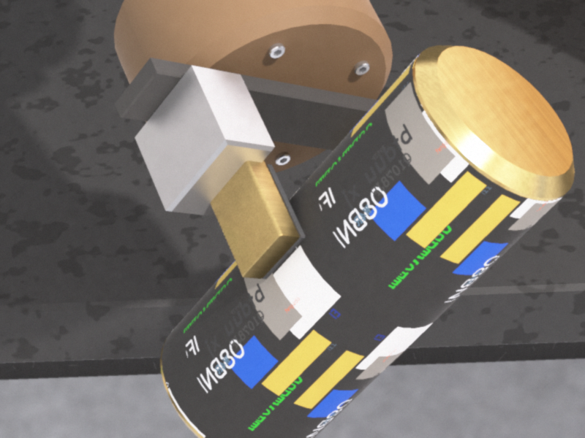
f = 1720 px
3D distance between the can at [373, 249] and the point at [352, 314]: 2 cm.
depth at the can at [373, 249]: 45 cm.
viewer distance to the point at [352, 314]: 46 cm.
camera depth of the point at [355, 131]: 46 cm.
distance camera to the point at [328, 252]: 46 cm.
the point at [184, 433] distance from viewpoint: 174 cm.
